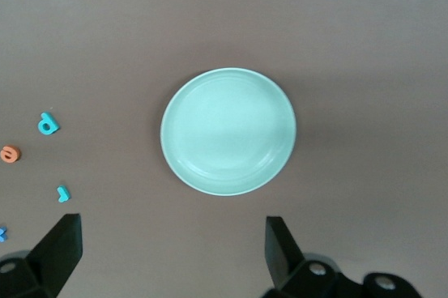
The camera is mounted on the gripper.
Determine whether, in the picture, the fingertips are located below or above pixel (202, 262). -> above
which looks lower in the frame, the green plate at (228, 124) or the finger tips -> the finger tips
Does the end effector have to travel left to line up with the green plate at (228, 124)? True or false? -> false
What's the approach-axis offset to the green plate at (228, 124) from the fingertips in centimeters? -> around 32 centimetres
